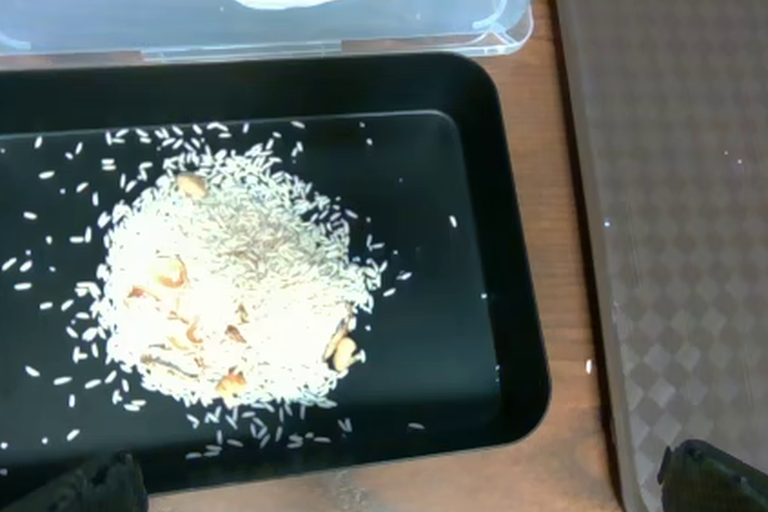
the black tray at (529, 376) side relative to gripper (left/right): right
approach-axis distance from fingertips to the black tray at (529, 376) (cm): 15.3
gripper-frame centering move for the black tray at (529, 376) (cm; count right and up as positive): (6.1, -9.4)
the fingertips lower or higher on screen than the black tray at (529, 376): lower
